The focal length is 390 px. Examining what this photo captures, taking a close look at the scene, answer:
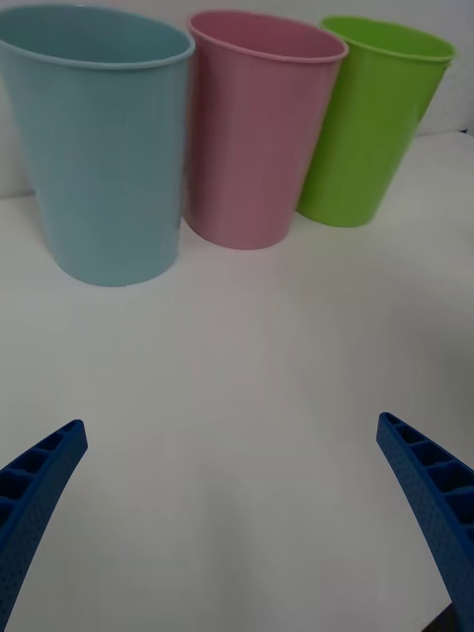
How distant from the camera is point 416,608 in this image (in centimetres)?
26.8

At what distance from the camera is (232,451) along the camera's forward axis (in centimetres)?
32.4

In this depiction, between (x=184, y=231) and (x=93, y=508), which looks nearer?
(x=93, y=508)

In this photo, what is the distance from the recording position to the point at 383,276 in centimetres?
51.6

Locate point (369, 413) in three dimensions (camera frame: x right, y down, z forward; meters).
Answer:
(0.127, 0.090, 0.367)

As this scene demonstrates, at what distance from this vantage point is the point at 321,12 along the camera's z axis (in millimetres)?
537

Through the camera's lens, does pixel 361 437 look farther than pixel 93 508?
Yes

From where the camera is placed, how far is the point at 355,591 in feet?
0.883

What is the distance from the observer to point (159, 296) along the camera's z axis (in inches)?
17.25

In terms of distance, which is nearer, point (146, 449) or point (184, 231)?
point (146, 449)

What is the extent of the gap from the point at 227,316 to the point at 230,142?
0.608ft

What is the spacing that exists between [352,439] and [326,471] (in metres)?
0.041

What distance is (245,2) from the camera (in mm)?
486

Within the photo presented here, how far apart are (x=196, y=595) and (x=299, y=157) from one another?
1.377 feet

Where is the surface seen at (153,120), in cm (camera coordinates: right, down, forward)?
(-6.8, -16.4, 32.0)

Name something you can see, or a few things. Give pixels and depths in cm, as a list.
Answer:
- blue bin (99, 148): 31.9 cm
- green bin (370, 118): 46.1 cm
- pink bin (257, 128): 39.4 cm

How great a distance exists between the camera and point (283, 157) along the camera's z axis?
1.394 feet

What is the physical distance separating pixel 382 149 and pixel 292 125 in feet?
0.525
